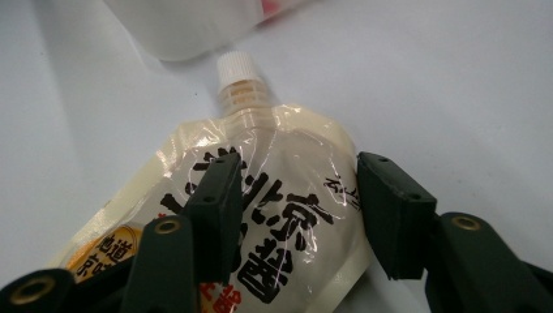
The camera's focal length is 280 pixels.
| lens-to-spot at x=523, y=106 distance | 4.7 inches. |
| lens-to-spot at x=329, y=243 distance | 3.5 inches. |
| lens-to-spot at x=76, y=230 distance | 4.6 inches. |
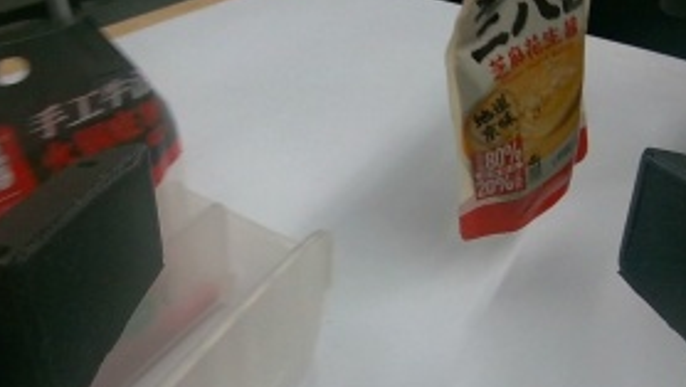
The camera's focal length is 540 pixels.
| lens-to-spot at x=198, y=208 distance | 9.6 inches. |
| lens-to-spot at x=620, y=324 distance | 10.4 inches. |
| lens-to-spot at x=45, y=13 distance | 70.2 inches. |
